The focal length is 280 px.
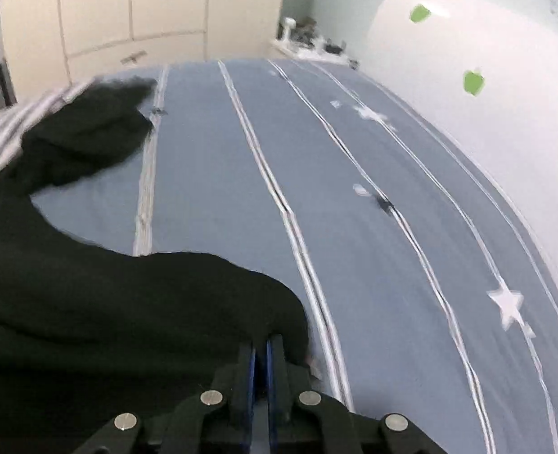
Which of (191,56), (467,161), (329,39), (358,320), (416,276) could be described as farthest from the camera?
(191,56)

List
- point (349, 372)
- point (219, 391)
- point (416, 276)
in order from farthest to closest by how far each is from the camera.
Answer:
1. point (416, 276)
2. point (349, 372)
3. point (219, 391)

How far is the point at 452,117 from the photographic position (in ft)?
2.280

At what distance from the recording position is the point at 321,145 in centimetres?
50.1

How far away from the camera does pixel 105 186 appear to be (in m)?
0.360

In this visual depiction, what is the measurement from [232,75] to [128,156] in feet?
1.542

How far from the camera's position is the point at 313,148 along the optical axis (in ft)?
1.600

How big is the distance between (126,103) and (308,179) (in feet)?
1.246

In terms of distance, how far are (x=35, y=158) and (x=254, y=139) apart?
396mm

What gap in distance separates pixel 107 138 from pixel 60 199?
12.7 centimetres

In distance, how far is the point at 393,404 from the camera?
0.699 ft

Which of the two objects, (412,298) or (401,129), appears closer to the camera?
(412,298)

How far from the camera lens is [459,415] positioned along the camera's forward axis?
0.671ft

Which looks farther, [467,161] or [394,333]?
[467,161]

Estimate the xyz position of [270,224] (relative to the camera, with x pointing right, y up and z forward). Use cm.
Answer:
(-1.1, 0.3, 34.7)

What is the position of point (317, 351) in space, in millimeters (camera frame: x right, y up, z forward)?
(38, -117, 244)

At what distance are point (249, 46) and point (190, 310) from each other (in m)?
1.614

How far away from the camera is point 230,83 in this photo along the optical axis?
68.0 cm

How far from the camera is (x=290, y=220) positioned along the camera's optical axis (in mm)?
357

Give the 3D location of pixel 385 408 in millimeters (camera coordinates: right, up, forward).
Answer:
(106, -167, 209)

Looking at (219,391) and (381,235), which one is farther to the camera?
(381,235)

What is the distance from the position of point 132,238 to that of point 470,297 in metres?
0.455

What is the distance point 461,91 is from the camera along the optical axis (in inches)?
25.28
